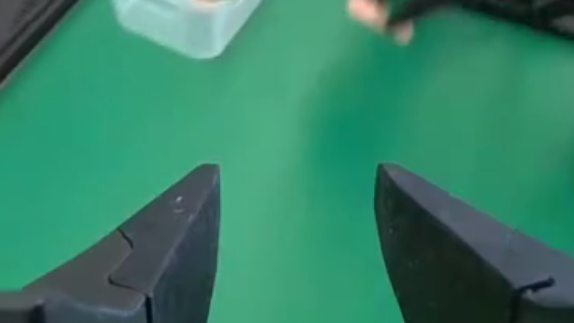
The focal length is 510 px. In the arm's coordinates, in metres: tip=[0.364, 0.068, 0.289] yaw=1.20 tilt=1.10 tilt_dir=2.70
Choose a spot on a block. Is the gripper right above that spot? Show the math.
Block: pixel (376, 11)
Spot straight below the gripper: below the picture
Gap right in the picture ≈ 0.113 m
Gap up in the picture ≈ 0.286 m
Picture right, in the arm's axes = (cos(yaw), sin(yaw)) = (cos(1.20), sin(1.20)) = (0.362, 0.932)
Picture up, in the arm's axes = (-sin(yaw), cos(yaw)) = (-0.932, 0.362)
Move = gap right × picture right + gap up × picture up = 0.113 × (0.362, 0.932) + 0.286 × (-0.932, 0.362) = (-0.226, 0.209) m
Target = tip + move = (0.364, 0.068) + (-0.226, 0.209) = (0.138, 0.277) m
Distance to move = √((-0.226)² + 0.209²) = 0.308 m
Lined up (within 0.02 m)? 0.308 ≥ 0.02, so no
